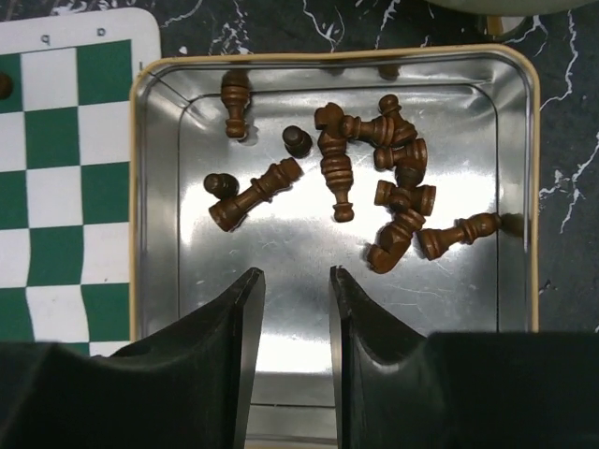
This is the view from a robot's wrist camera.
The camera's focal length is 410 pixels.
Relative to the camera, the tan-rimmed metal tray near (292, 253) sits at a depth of 0.23 metres.
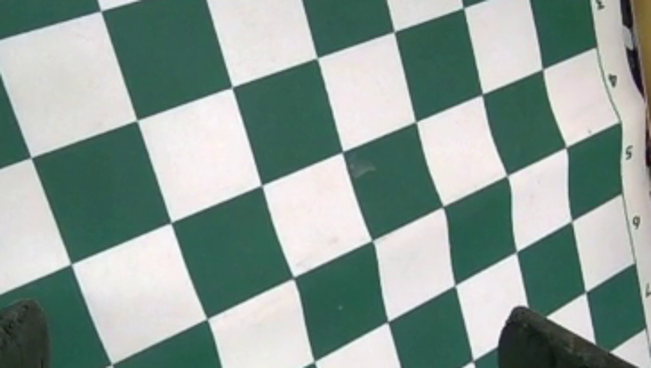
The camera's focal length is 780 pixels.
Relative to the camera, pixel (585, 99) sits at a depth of 0.37 metres.
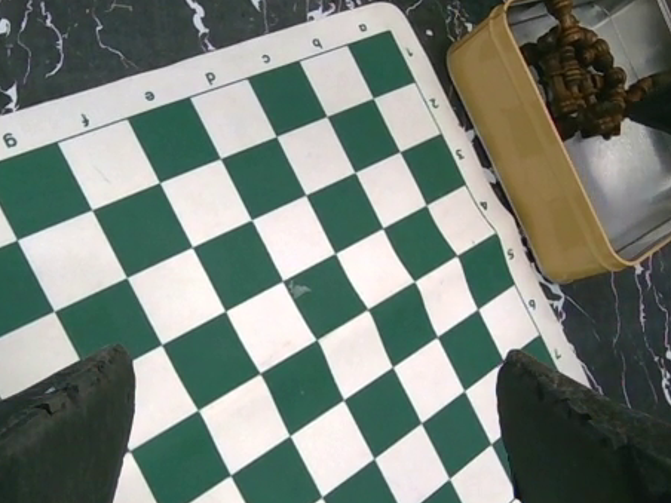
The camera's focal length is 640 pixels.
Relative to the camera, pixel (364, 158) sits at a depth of 0.39 metres.
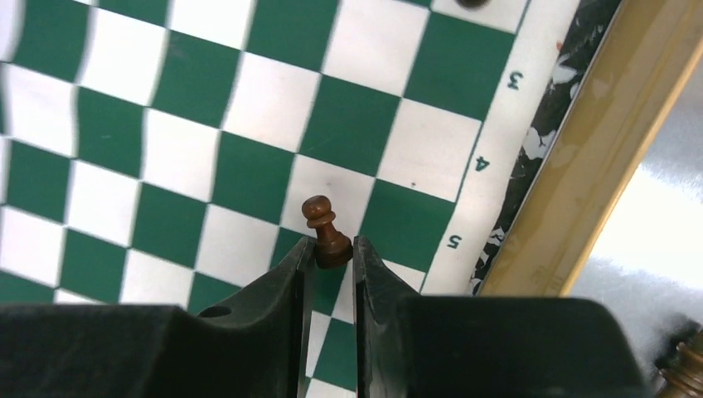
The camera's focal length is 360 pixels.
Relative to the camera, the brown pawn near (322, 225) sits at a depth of 0.14 metres.
